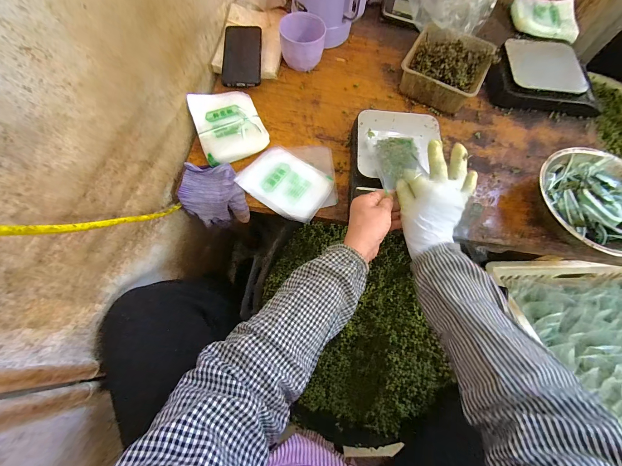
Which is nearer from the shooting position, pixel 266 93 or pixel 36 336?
pixel 36 336

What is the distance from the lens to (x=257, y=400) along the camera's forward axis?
0.801 ft

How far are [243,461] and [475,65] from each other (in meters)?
0.72

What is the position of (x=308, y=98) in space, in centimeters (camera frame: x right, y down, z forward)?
(-0.6, -28.3, 56.2)

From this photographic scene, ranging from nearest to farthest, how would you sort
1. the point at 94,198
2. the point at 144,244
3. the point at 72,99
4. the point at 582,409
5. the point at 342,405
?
the point at 582,409 < the point at 72,99 < the point at 94,198 < the point at 144,244 < the point at 342,405

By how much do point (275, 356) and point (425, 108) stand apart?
0.55 m

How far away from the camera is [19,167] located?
0.23 metres

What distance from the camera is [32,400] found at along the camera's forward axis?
0.821 feet

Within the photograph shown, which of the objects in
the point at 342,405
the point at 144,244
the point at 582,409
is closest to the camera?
the point at 582,409

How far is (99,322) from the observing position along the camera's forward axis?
348 millimetres

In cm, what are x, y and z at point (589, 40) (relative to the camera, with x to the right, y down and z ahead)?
(89.1, -61.7, 85.4)

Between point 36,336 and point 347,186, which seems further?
point 347,186

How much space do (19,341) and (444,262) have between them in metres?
0.45

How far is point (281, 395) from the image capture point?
0.844 ft

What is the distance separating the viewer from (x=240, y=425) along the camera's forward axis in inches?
8.76

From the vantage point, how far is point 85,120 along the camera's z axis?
28.4cm

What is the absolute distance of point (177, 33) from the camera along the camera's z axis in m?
0.42

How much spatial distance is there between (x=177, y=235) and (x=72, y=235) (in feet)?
0.68

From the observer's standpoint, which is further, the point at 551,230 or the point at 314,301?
the point at 551,230

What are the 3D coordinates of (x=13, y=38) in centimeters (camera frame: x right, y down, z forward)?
(-22.9, -14.9, 20.5)

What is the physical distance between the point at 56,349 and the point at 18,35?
11.77 inches

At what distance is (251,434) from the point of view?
0.738 feet

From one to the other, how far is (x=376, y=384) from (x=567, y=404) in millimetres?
340
